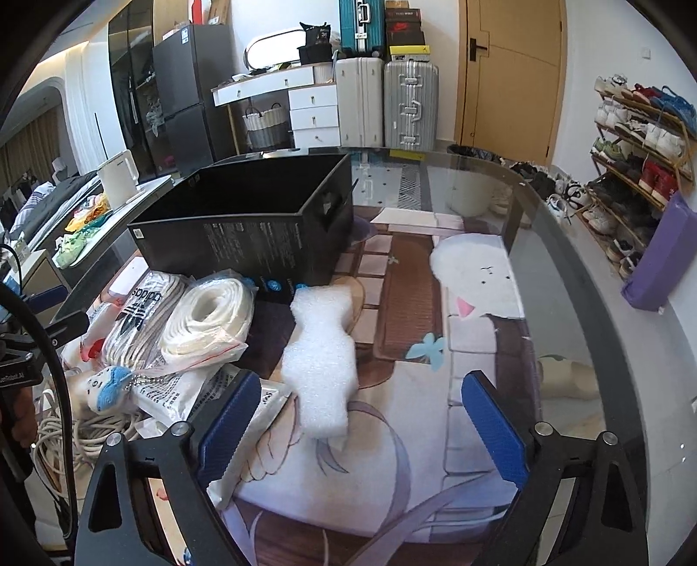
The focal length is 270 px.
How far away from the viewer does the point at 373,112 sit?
1430 mm

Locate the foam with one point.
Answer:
(320, 361)

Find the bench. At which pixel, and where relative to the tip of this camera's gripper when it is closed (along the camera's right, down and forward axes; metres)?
(562, 278), offset (0.196, -0.059, 0.080)

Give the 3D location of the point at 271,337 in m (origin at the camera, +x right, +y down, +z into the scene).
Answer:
(-0.060, 0.024, 0.171)

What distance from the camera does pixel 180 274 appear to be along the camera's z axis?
0.596 ft

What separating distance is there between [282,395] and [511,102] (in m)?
2.476

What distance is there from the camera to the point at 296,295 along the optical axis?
0.542 feet

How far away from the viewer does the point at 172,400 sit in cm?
10.4

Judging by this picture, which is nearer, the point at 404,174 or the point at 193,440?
the point at 193,440

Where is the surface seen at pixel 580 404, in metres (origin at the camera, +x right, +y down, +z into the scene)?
(0.148, 0.070, 0.126)

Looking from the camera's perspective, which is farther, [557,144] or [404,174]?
[557,144]

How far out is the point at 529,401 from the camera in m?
0.132

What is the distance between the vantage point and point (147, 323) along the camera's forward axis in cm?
14.9

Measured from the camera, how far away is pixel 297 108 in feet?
4.816

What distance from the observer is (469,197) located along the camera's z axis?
0.319 metres

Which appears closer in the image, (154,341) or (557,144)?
(154,341)

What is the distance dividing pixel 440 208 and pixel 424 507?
0.950ft

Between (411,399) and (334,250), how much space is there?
12.3cm

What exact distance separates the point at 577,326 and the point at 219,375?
26.9 cm
